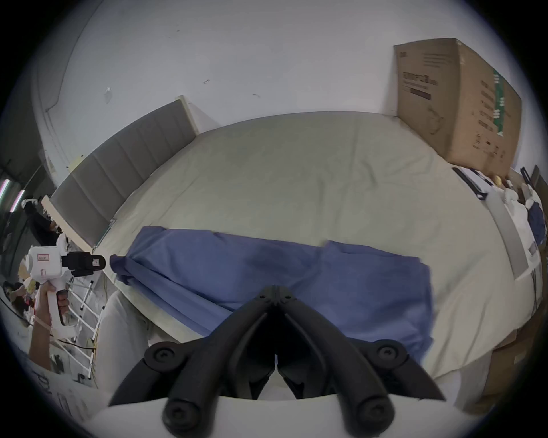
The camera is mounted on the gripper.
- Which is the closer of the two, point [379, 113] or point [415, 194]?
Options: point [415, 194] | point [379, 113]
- point [415, 194]
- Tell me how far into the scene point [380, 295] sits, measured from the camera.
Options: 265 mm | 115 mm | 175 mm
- 175 mm
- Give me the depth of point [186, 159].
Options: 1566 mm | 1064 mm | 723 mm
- 723 mm
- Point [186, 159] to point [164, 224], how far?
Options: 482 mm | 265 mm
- 482 mm
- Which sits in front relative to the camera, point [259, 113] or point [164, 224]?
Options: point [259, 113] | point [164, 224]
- point [164, 224]
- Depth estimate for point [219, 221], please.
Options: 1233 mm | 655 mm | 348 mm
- 348 mm
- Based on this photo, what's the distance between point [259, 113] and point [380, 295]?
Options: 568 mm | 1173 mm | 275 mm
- 1173 mm
